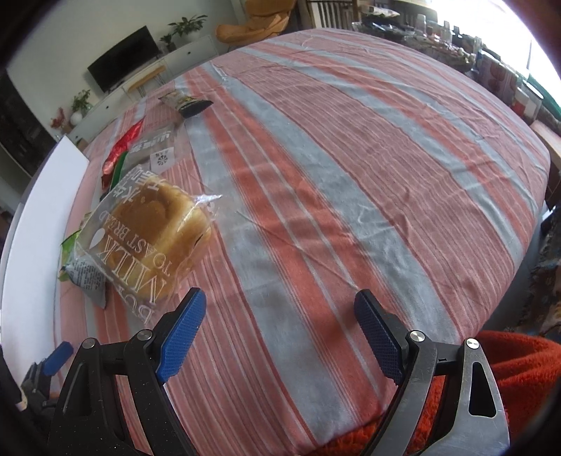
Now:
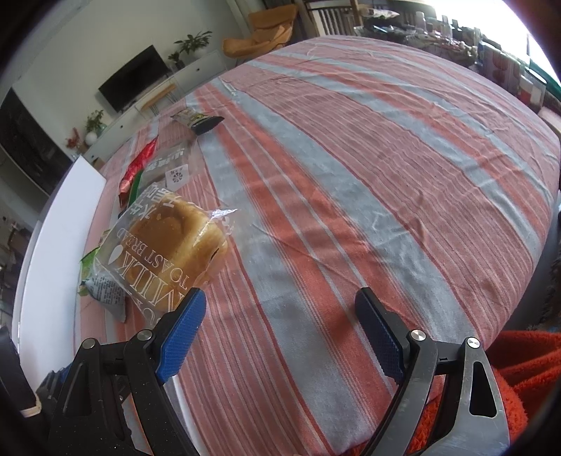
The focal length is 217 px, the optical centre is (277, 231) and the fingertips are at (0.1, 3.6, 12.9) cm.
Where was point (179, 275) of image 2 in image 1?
[162, 261]
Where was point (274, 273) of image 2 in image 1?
[258, 261]
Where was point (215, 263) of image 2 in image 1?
[198, 250]
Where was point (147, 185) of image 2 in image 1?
[131, 166]
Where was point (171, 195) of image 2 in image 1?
[155, 178]
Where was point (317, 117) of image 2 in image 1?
[308, 108]
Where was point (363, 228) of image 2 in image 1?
[348, 221]
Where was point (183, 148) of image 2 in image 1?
[170, 130]
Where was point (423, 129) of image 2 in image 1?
[413, 128]
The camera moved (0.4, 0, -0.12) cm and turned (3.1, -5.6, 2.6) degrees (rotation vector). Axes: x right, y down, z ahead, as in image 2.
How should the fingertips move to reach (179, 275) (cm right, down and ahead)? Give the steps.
Match in image 1: (162, 261)
Lens distortion: too large to triangulate
Estimated depth ≈ 11.5 cm
Right of the camera ≈ -5.7 cm
Down from the camera ≈ 2.6 cm
Offset = (right, down, depth) − fingertips = (-5.7, 2.6, 11.5) − (0.1, 3.6, 12.9) = (-5.8, -1.0, -1.4) cm
Would closing now pinch that exact spot? no
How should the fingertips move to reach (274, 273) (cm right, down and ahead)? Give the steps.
Match in image 1: (258, 261)
Lens distortion: small
Corrected for the turn = (258, 261) rotated by (-3.1, 5.6, -2.6) degrees = (281, 273)
Shift in x = 281 − 274 = 7 px, too small to triangulate
Estimated depth ≈ 14.1 cm
Right of the camera = (x − centre x) × depth ÷ focal length = (274 − 277) × 14.1 ÷ 217 = -0.2 cm
Down from the camera = (y − centre y) × depth ÷ focal length = (273 − 231) × 14.1 ÷ 217 = 2.7 cm
Offset = (right, down, depth) − fingertips = (-0.2, 2.7, 14.1) − (0.1, 3.6, 12.9) = (-0.3, -0.9, 1.2) cm
Would closing now pinch that exact spot? maybe
